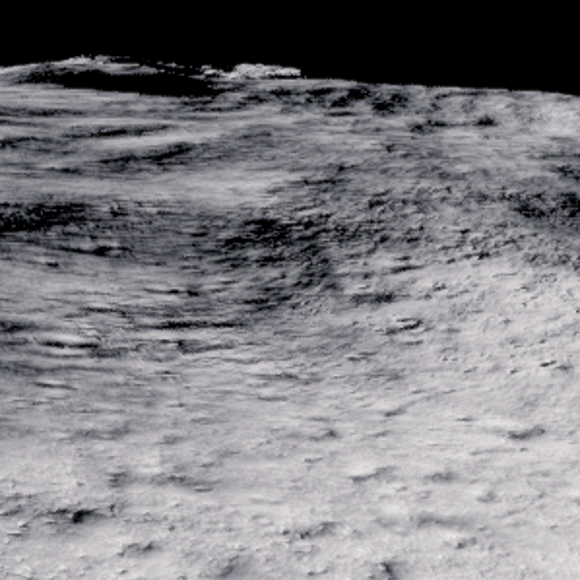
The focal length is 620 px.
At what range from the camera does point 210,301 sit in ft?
87.7

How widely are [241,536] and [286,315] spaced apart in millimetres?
17396

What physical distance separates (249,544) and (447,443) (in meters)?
7.23

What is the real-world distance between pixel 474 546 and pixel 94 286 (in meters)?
18.5

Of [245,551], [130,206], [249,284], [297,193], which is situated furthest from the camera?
[297,193]

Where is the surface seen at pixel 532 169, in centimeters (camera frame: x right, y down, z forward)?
(2656, -1407, 7331)

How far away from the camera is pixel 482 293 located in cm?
3238

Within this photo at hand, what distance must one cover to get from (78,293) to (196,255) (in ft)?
35.0

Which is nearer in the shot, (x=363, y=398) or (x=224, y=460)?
(x=224, y=460)

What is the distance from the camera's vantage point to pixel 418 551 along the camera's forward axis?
32.8ft

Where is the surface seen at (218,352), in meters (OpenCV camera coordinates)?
(-2.42, 1.85, 20.57)

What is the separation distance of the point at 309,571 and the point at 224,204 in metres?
39.4

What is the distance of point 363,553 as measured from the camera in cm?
959

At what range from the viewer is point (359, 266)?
35.6m

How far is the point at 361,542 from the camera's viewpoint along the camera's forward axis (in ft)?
32.6

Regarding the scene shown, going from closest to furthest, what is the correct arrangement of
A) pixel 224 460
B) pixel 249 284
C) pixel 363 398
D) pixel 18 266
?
pixel 224 460
pixel 363 398
pixel 18 266
pixel 249 284

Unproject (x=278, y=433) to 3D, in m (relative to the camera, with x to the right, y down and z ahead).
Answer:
(-0.37, 2.91, 14.25)

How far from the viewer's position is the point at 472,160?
7797 cm

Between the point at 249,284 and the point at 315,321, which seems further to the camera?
the point at 249,284

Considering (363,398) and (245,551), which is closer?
(245,551)

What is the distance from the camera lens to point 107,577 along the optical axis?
7623 millimetres

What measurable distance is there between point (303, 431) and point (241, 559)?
6.07 meters

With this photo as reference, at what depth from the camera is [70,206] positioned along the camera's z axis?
126ft
